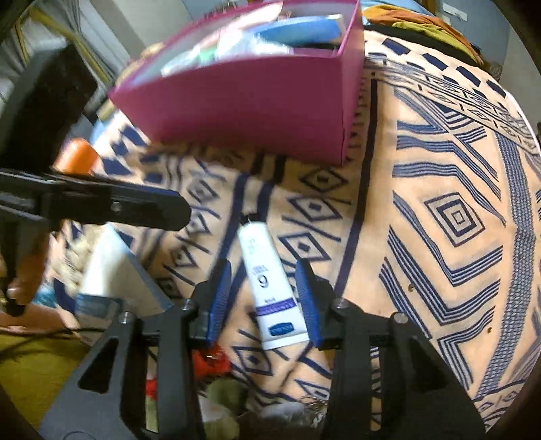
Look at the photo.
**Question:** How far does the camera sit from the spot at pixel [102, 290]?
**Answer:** Approx. 179 mm

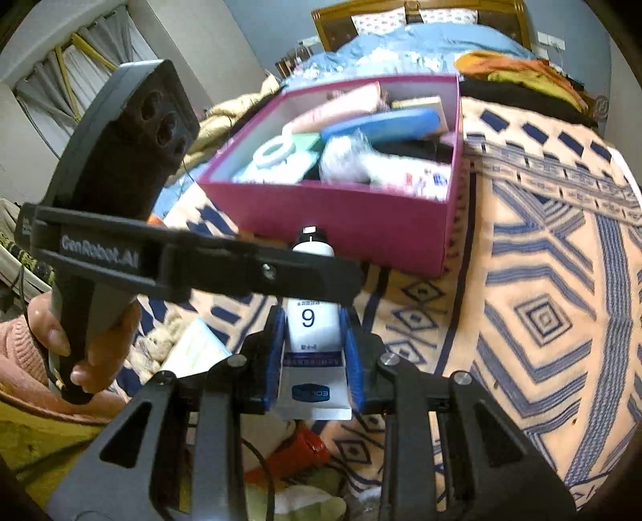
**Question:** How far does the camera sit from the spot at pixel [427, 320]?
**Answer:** Approx. 187 mm

